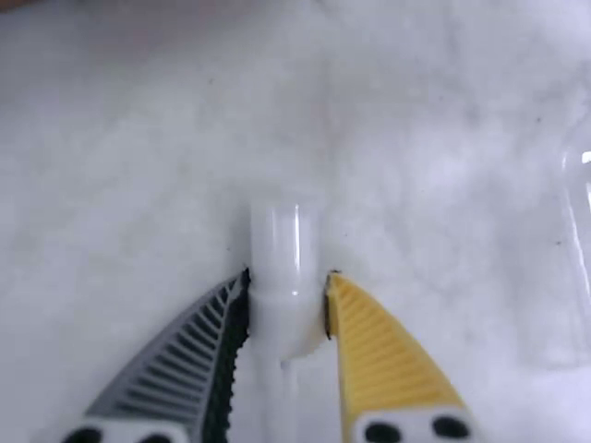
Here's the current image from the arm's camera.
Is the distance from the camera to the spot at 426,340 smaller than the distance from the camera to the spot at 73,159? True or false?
false

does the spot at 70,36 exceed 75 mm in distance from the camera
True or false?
true

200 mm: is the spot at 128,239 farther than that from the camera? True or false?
false

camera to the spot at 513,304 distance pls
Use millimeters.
144 mm

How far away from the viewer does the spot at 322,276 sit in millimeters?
132 mm

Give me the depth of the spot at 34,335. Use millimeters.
123 mm

